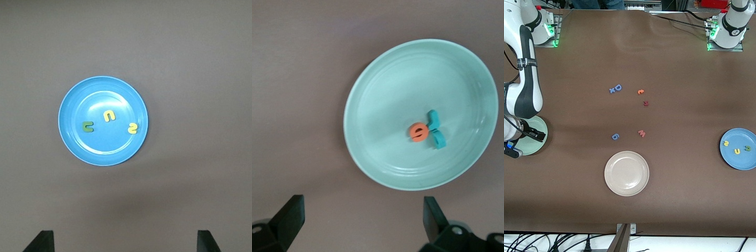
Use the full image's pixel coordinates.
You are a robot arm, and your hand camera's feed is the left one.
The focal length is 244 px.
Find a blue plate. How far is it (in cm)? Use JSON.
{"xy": [83, 147], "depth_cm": 55.3}
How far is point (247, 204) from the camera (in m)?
0.586
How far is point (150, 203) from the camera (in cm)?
58.0
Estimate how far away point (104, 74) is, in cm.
54.4
